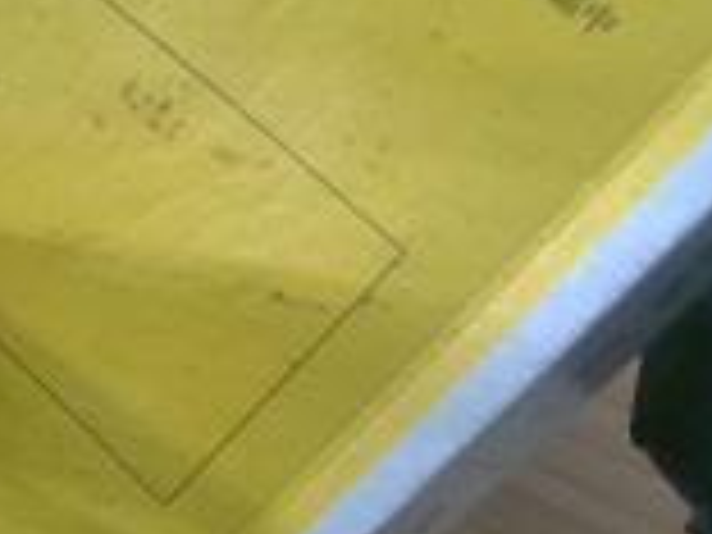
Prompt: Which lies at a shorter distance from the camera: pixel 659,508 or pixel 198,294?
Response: Pixel 198,294

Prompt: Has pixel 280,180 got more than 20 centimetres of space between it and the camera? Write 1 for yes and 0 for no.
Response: 0

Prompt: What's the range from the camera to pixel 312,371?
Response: 9.5 centimetres

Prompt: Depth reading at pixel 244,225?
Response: 9.2 centimetres

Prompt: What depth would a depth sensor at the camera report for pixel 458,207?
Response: 9.1 centimetres

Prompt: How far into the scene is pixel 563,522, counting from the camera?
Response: 17.3 centimetres

